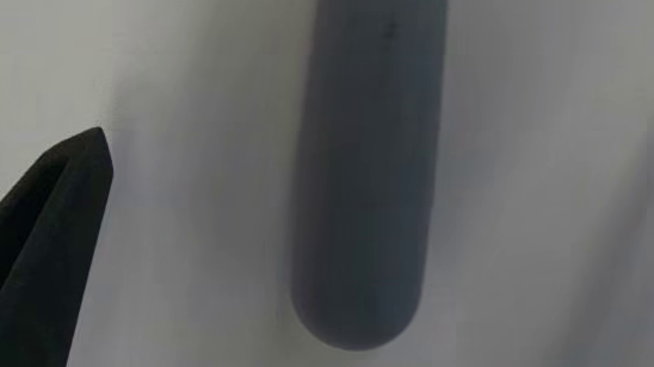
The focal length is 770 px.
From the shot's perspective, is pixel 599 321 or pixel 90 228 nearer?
pixel 90 228

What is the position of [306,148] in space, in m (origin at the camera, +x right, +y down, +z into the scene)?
(-0.003, -0.006, 0.128)

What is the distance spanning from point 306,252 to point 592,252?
0.198 feet

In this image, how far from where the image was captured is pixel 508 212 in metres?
0.148

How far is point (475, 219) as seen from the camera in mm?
149

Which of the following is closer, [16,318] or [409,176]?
[16,318]

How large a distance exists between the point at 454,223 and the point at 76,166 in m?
0.073

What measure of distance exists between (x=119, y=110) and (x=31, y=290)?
0.181 ft

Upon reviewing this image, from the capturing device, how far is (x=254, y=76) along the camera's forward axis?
0.448 ft

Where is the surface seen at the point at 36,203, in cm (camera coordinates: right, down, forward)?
(-3.8, 0.3, 10.3)

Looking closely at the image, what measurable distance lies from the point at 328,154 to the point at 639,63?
61 millimetres

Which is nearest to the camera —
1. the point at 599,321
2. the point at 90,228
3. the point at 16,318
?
the point at 16,318

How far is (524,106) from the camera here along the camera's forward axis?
0.462 feet

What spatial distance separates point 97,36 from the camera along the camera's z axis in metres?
0.133

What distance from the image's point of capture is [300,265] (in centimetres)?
13.4

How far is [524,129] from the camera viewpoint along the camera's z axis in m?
0.142

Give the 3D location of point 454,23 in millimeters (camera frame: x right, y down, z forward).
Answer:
(22, -28, 135)

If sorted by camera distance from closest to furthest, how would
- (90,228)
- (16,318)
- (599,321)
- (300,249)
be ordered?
(16,318) → (90,228) → (300,249) → (599,321)

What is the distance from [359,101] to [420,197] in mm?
20

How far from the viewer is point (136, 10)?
0.132 m

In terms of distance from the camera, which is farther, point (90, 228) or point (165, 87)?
point (165, 87)

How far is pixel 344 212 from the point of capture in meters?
0.126

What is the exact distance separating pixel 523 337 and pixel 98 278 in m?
0.087
